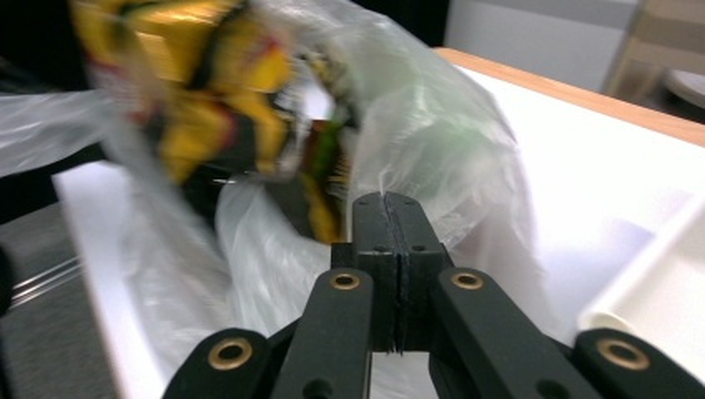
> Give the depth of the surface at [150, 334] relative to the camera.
Around 22.7 cm.
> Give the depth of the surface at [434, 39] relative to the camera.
Around 142.8 cm.
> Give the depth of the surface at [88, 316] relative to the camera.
Around 100.0 cm.
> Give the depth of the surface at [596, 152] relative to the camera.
Around 35.0 cm.
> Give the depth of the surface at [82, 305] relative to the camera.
Around 102.8 cm.
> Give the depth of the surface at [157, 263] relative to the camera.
Around 26.0 cm.
